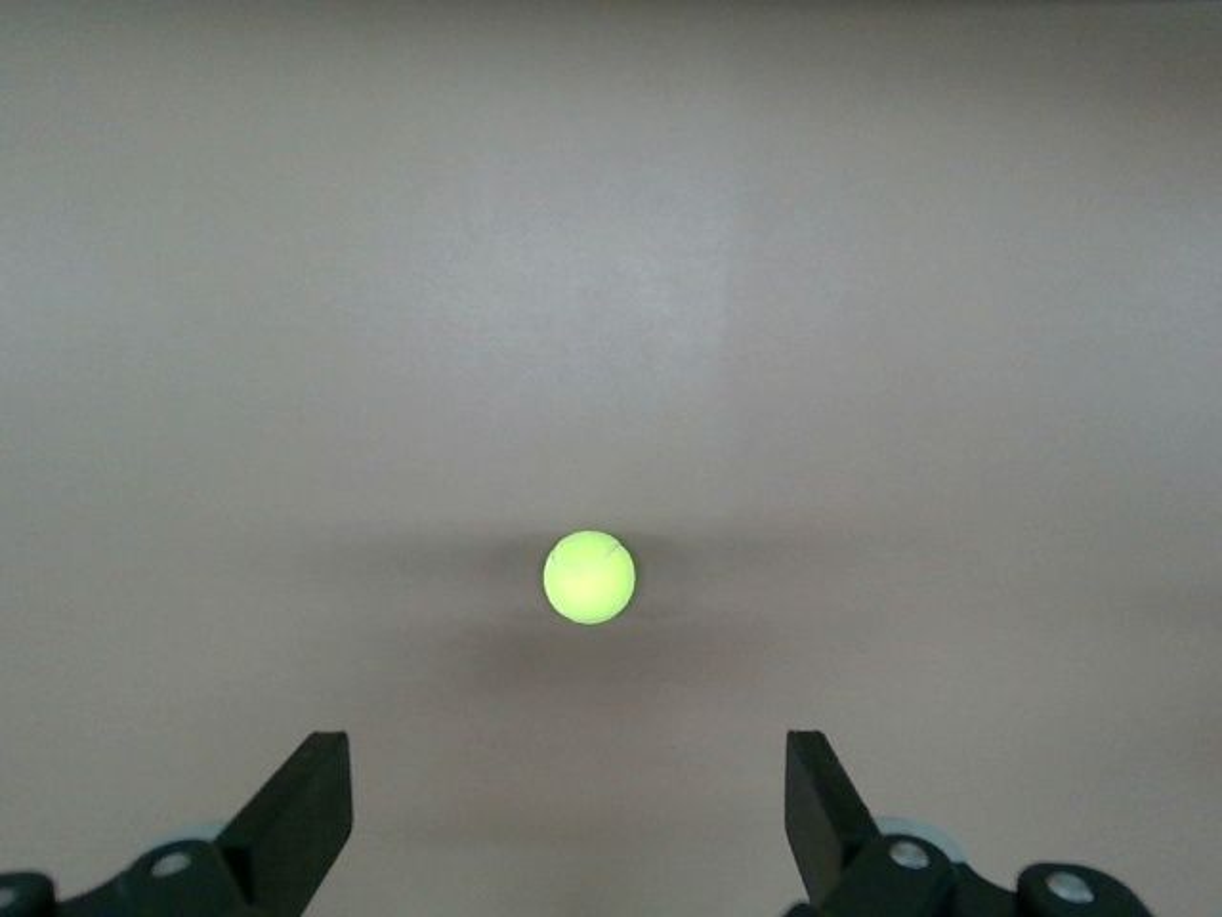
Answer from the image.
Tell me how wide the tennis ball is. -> 6.3 cm
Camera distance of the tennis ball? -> 50.0 cm
